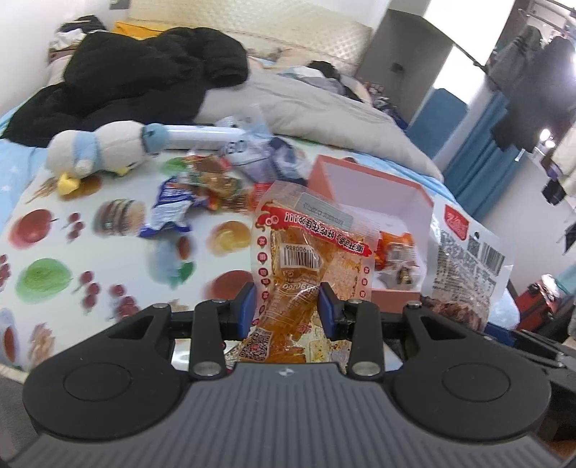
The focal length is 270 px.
Which is farther away in this picture, the spot at pixel (288, 236) or the plush penguin at (101, 151)?
=> plush penguin at (101, 151)
The fruit-print cloth at (108, 252) — depth (m)? Digits only.
=> 0.364
Find the distance between the black coat at (137, 79) and the camera. Use m. Digits only.
=> 0.552
What's the distance to the white tube at (202, 137) from the camera position (m)? Digits only.
=> 0.599
What's the z-distance of the spot at pixel (295, 373) from the camera (m)? Digits only.
=> 0.059
quick check: the spot at pixel (225, 77) or the spot at pixel (334, 378) closer to cam?
=> spot at pixel (334, 378)
